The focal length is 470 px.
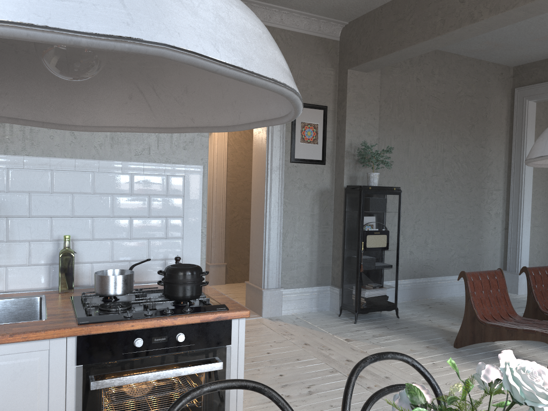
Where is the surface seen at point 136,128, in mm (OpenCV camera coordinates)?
(-189, -92, 566)

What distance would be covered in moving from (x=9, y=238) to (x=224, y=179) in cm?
456

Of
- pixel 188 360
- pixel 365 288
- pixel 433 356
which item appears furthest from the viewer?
pixel 365 288

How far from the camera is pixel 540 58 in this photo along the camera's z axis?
255 inches

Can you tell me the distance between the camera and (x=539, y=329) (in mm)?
3733

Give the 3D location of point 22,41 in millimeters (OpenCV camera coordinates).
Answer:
(-270, -162, 469)

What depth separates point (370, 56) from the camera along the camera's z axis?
4986 millimetres

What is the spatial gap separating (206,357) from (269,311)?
318 cm

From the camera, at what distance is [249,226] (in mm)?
7024

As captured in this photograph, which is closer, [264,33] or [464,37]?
[264,33]

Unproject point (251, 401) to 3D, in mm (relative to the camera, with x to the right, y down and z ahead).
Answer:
(-280, 1282, 3107)

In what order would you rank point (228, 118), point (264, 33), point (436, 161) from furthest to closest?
point (436, 161) → point (228, 118) → point (264, 33)

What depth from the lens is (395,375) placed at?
11.9 ft

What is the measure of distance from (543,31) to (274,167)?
3478mm

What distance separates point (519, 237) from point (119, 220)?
5970 millimetres

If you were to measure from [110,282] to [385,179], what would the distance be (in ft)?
14.2

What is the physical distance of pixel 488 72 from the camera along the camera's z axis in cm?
672

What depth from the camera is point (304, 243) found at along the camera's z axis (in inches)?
212

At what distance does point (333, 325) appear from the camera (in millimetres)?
4946

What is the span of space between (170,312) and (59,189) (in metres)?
0.94

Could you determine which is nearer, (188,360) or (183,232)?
(188,360)

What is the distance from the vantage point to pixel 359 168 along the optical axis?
5476 millimetres

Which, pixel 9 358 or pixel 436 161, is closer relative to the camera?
pixel 9 358
